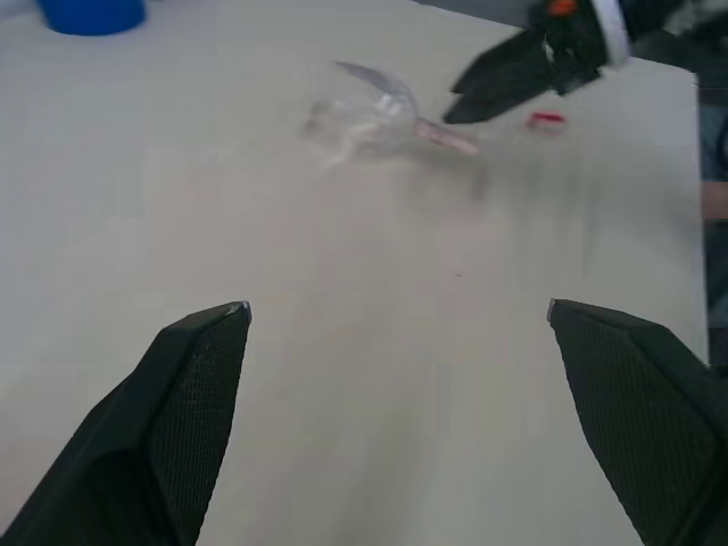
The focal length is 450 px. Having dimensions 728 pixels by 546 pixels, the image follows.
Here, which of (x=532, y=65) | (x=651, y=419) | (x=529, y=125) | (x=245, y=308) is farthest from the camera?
(x=529, y=125)

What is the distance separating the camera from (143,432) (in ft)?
0.192

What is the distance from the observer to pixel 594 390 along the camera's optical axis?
0.084m

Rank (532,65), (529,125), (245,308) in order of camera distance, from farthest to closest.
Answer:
(529,125) → (532,65) → (245,308)

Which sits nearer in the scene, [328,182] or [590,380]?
[590,380]

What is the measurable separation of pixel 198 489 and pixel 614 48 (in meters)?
0.327

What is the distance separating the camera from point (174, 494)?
0.208ft

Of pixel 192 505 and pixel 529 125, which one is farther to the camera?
pixel 529 125

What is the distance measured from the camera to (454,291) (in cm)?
31.3

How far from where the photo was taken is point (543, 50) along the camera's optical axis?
29.9 centimetres

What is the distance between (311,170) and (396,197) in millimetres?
79

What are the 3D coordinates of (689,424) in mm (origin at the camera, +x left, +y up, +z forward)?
(-44, -21, 61)

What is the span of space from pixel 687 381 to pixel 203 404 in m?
0.074

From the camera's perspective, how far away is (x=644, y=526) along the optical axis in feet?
0.227

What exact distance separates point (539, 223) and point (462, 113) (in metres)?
0.109

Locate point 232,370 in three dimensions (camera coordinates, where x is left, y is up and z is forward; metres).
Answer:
(0.027, -0.019, 0.090)

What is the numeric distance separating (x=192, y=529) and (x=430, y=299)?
0.819 ft

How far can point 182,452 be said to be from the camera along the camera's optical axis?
6.6 centimetres

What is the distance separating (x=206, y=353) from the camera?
77 mm

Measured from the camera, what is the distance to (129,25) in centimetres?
54.0

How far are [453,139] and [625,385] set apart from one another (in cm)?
36.9

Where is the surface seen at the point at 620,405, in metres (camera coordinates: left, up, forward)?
(-0.043, -0.022, 0.076)
